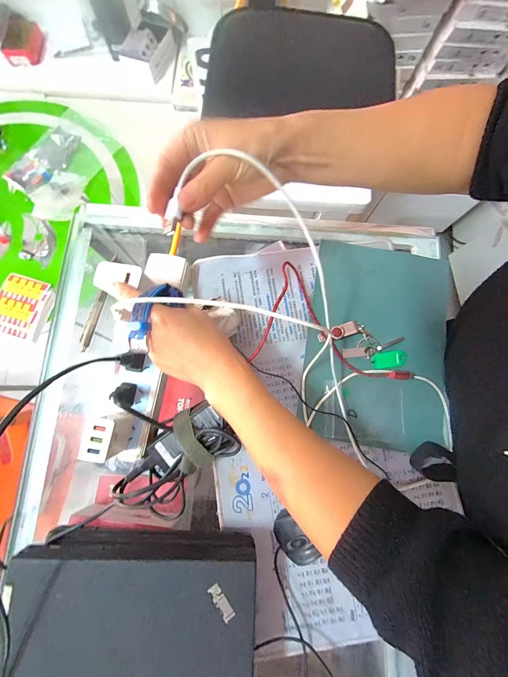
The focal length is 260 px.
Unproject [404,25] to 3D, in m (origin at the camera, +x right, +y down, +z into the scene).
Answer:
(0.323, -0.675, 0.566)

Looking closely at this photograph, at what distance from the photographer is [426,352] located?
357mm

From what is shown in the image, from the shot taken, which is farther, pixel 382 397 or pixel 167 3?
pixel 167 3

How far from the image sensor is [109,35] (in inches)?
28.88

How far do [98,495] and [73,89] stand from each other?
1111mm

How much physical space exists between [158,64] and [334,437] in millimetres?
1077

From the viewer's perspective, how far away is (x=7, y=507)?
47.0 cm

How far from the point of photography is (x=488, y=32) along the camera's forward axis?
1.847 ft

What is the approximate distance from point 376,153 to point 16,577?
49.9 cm

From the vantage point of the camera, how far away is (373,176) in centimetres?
24.7

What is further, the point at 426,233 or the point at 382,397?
the point at 426,233

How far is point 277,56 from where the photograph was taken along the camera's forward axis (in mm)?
385

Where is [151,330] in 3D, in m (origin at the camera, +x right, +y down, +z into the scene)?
(-0.095, -0.007, 0.244)

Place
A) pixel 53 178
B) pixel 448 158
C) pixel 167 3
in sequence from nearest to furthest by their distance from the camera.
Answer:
1. pixel 448 158
2. pixel 53 178
3. pixel 167 3

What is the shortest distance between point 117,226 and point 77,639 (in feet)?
1.627

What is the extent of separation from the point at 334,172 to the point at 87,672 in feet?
1.790

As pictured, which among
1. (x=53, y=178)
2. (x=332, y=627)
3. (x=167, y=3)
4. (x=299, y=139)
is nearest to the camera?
(x=299, y=139)

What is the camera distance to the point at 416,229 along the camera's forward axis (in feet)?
1.302

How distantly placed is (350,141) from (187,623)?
1.864ft

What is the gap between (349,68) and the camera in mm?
396

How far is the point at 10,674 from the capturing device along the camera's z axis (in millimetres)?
224

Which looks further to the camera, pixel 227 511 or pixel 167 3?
pixel 167 3

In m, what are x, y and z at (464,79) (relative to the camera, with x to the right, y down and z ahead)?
(0.524, -0.644, 0.653)
